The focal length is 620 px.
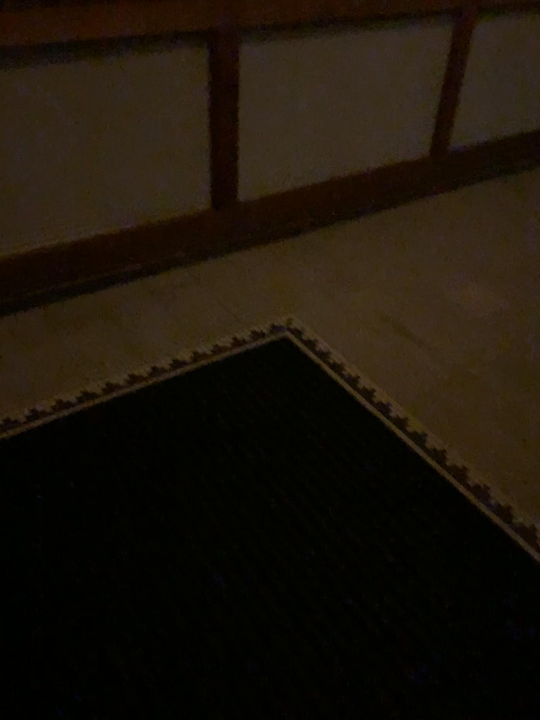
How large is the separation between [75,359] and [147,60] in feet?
3.45

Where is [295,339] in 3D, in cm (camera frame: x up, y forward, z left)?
(8, 221, -9)

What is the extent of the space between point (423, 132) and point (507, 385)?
5.19ft

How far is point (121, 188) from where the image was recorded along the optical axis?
7.58 feet

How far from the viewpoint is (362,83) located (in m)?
2.70

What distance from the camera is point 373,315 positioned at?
2340mm

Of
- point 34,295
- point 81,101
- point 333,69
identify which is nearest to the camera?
point 81,101

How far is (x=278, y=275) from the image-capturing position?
2.55 m

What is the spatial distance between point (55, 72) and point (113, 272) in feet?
2.48

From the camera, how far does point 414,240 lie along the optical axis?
112 inches

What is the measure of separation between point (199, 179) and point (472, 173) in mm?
1688

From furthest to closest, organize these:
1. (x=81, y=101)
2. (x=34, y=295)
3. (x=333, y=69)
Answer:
(x=333, y=69)
(x=34, y=295)
(x=81, y=101)

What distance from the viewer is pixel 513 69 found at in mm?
3250

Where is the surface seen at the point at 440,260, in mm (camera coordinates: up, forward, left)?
(437, 2710, -752)

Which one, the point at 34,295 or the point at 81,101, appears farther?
the point at 34,295

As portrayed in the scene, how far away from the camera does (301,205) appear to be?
2858 mm

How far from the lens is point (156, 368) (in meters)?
2.04

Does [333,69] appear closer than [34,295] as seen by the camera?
No

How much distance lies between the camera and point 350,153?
2.89 metres

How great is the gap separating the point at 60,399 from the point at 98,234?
751 millimetres

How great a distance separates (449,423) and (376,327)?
0.51 m

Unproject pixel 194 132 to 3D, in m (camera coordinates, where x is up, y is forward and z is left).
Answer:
(0.87, 2.35, 0.29)
